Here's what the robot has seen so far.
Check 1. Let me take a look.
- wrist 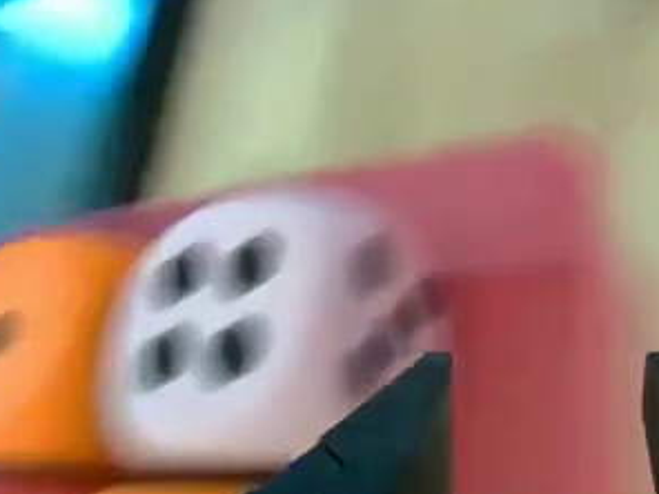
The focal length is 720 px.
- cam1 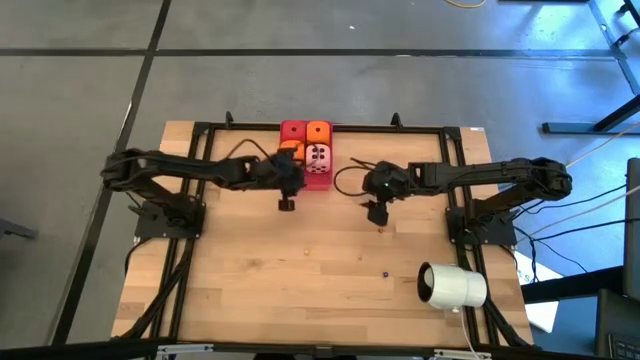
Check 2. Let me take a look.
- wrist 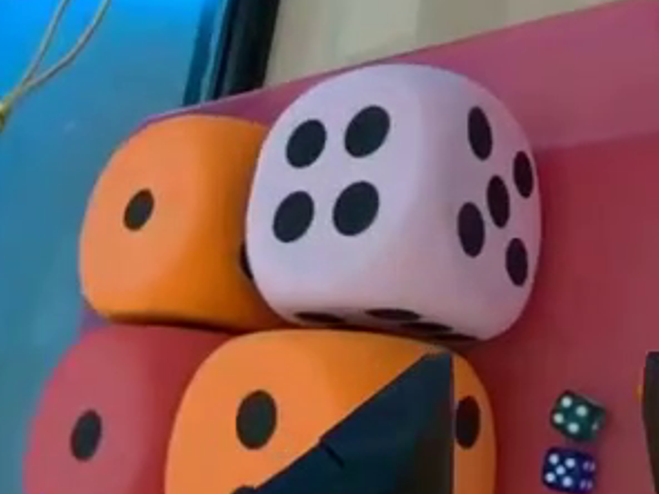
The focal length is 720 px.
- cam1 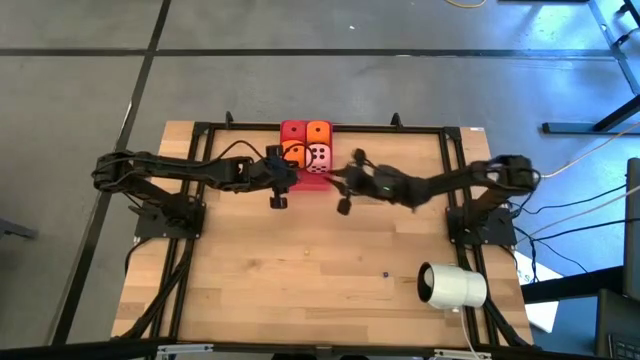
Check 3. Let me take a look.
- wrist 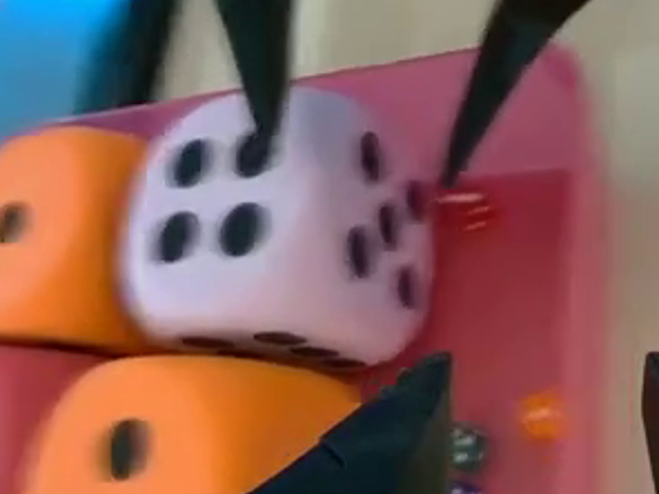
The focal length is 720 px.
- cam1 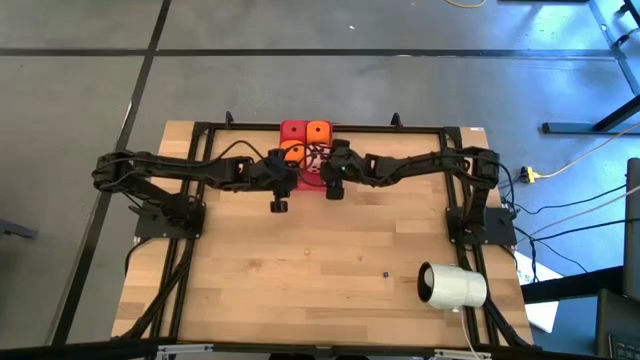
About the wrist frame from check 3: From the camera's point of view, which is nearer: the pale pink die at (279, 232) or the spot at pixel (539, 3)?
The spot at pixel (539, 3)
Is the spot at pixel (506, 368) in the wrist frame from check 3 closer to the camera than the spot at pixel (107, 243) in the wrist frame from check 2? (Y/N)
Y
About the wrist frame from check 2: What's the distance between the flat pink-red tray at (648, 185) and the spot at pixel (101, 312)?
Approximately 0.205 metres
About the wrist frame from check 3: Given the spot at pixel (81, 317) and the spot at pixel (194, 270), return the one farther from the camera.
The spot at pixel (81, 317)
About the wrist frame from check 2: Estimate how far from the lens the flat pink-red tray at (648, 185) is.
Approximately 0.243 metres
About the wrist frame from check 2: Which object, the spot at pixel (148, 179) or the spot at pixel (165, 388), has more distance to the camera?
The spot at pixel (148, 179)
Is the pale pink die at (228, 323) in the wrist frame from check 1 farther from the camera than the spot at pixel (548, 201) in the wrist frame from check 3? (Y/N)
N
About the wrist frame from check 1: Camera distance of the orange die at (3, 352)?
Approximately 0.255 metres
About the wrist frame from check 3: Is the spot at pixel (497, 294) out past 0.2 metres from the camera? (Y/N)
Y
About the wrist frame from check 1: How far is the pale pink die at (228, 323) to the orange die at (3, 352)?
Approximately 0.092 metres
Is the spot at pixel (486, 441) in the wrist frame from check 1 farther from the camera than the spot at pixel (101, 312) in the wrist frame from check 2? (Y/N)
N
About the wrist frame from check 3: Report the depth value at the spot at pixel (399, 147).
Approximately 0.248 metres
